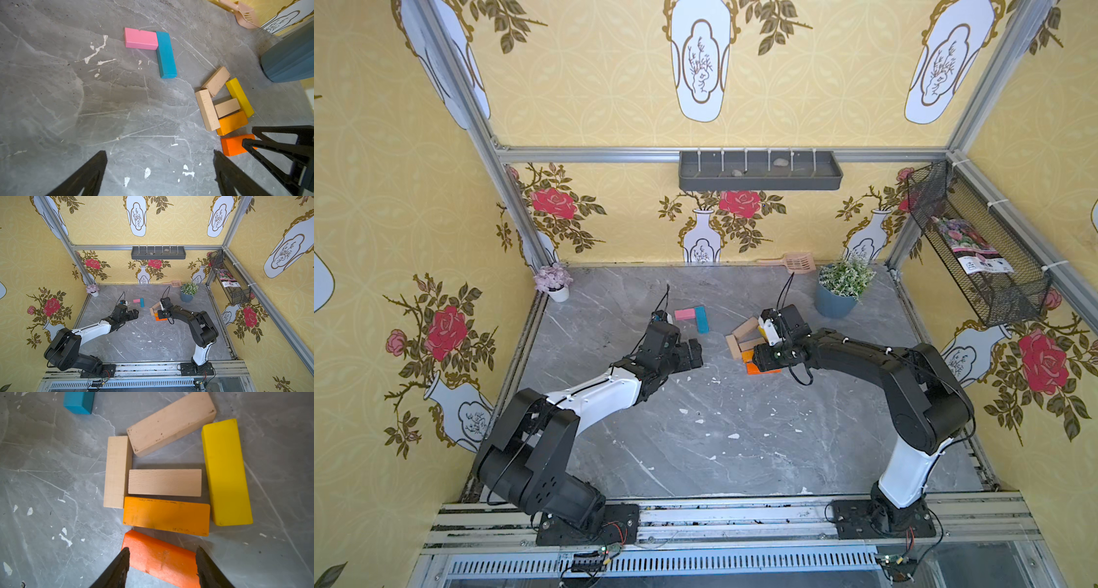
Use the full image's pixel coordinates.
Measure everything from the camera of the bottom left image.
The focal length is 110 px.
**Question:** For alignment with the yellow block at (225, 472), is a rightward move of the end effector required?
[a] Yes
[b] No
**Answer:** a

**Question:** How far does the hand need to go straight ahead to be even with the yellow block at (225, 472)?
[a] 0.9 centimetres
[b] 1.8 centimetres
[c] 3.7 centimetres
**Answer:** c

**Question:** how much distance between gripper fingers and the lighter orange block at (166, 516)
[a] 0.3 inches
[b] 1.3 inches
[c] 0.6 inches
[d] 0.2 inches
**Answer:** b

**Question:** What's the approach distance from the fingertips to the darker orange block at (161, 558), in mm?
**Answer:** 6 millimetres

